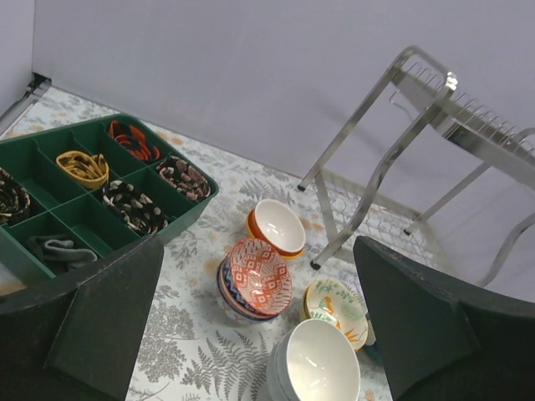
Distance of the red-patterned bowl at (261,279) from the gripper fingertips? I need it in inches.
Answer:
Roughly 15.3 in.
